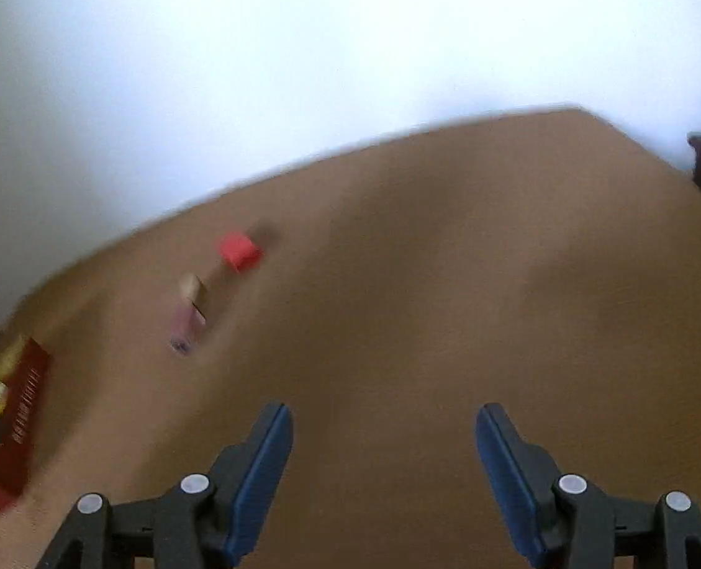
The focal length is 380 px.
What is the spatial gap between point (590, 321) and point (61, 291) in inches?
32.27

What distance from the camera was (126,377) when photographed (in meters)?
0.332

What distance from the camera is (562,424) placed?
0.180 m

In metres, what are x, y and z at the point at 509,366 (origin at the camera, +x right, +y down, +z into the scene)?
(0.100, 0.052, 0.221)

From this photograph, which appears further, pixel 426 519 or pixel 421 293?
pixel 421 293

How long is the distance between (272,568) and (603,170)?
0.481 metres

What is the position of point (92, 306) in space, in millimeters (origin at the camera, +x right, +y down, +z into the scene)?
(-397, 29, 481)

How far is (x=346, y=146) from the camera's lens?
0.548 m

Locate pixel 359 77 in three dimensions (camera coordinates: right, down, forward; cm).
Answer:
(0.7, -29.4, 48.0)

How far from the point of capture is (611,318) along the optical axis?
0.712ft

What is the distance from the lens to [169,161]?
0.547m

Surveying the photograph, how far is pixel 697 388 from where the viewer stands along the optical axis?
15.5cm

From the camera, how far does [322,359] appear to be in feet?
0.900

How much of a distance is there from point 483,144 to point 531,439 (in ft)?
1.291

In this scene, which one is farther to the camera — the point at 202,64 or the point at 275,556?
the point at 202,64

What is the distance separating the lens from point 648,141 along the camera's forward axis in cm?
50.0

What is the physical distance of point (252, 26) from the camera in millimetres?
424

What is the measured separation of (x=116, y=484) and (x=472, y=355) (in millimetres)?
303

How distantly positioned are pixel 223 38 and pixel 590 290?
0.539 meters

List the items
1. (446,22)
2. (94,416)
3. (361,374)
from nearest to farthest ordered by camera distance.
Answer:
(361,374)
(94,416)
(446,22)

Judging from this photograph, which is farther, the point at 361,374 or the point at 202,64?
the point at 202,64

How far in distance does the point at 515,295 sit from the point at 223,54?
0.493 metres

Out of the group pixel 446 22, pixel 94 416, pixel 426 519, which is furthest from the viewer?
pixel 446 22
